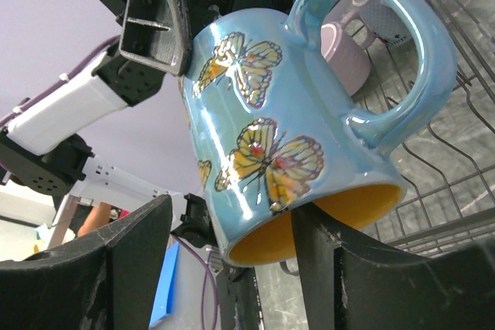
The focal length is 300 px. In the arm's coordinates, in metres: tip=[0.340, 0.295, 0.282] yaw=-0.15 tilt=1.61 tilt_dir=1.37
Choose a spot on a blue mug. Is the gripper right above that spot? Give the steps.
Blue mug: at (293, 148)
Where the gripper would land: (482, 310)
Offset right in the picture ≈ 0.050 m, ignoring height (the point only appears left of the landing spot because of the viewpoint)
Offset up in the picture ≈ -0.010 m, ignoring height (the point only appears above the landing spot because of the viewpoint)
Picture right, in the arm's axes = (cos(yaw), sin(yaw)) = (cos(-0.15), sin(-0.15)) = (0.989, -0.149)
Picture up, in the arm's axes = (-sin(yaw), cos(yaw)) = (0.149, 0.989)
Move = offset right · picture right + offset up · picture up = 0.050 · (0.989, -0.149) + (-0.010) · (0.149, 0.989) = (0.048, -0.017) m
Goal = tip + move = (0.340, 0.295) + (0.048, -0.017) = (0.388, 0.278) m
Length of the move = √(0.048² + (-0.017)²) = 0.051 m
Lined up (within 0.02 m)? 0.051 ≥ 0.02, so no
